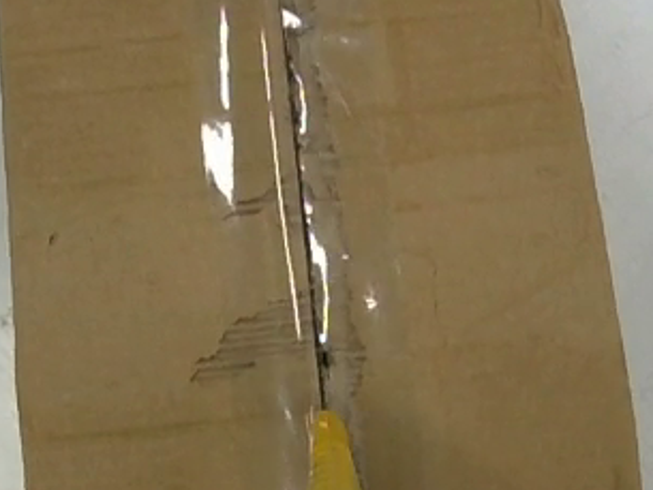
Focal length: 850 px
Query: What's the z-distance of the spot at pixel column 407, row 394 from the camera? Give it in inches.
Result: About 8.0 inches
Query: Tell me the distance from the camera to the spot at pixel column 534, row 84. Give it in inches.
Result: About 8.2 inches
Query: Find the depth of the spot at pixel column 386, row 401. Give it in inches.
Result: About 8.0 inches
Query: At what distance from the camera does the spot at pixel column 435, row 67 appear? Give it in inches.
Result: About 8.3 inches
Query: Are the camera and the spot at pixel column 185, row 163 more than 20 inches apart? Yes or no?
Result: No
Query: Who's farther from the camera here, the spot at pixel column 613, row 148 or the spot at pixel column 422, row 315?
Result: The spot at pixel column 613, row 148
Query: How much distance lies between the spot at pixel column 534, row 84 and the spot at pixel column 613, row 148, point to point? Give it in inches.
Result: About 7.3 inches
